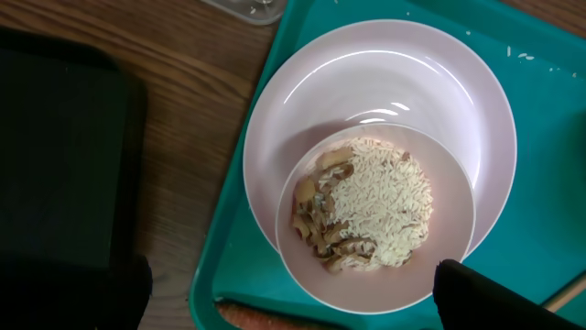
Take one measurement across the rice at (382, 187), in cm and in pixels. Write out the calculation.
Physical size ≈ 8.9 cm
Edge pixels: (375, 268), (387, 142)
Apparent size = √((387 - 375)² + (268 - 142)²) = 127 px
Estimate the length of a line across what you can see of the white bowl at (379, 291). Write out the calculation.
Physical size ≈ 11.9 cm
Edge pixels: (304, 290), (441, 146)
Apparent size = √((441 - 304)² + (290 - 146)²) = 199 px
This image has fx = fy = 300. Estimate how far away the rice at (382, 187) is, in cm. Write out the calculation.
Distance = focal length × physical size / apparent size = 300 × 8.9 / 127 = 21.0 cm
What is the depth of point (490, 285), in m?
0.074
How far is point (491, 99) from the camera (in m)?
0.199
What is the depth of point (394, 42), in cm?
19.4
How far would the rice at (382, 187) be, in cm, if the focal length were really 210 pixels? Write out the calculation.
Distance = focal length × physical size / apparent size = 210 × 8.9 / 127 = 14.7 cm
